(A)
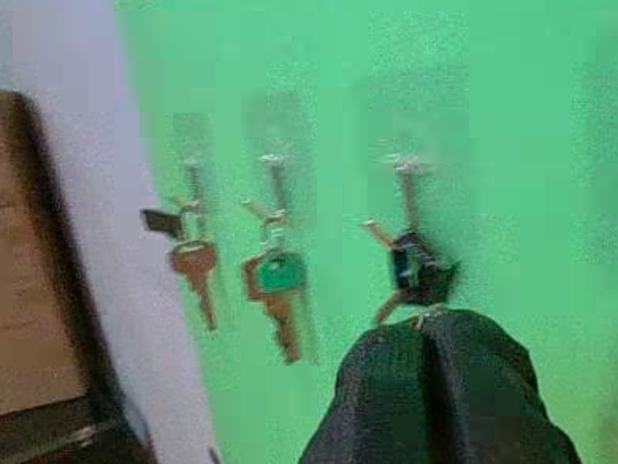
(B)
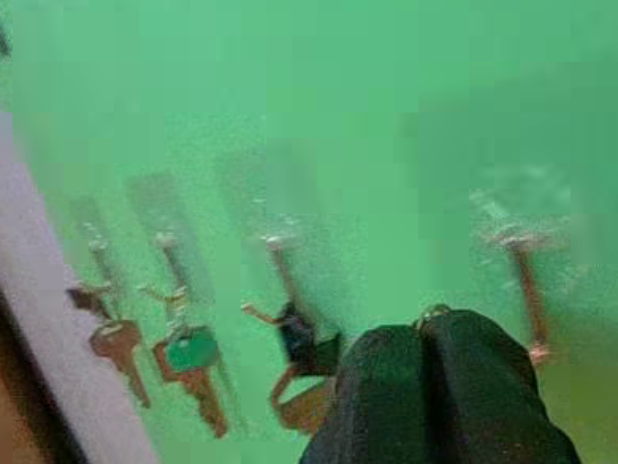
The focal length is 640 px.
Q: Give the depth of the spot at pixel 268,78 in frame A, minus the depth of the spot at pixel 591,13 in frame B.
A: 15.6 centimetres
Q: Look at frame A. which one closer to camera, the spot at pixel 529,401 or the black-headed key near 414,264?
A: the spot at pixel 529,401
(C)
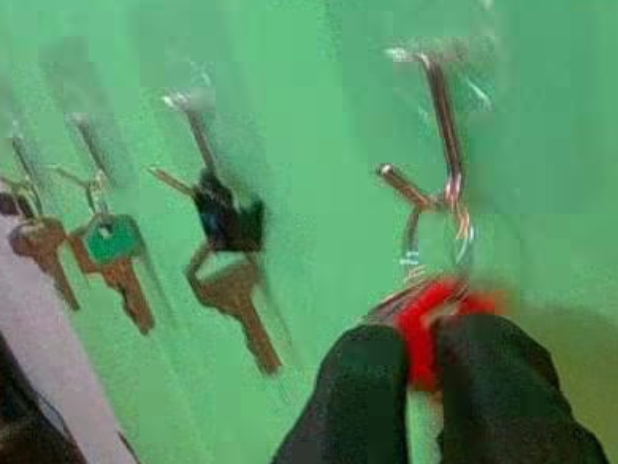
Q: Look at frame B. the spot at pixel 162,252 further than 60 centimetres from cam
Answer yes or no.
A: no
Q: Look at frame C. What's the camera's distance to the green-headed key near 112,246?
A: 24.8 centimetres
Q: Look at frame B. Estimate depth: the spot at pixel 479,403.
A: 6.9 centimetres
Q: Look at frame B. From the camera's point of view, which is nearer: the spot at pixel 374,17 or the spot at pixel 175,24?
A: the spot at pixel 374,17
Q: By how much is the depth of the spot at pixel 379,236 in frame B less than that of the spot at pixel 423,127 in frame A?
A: 2.8 centimetres
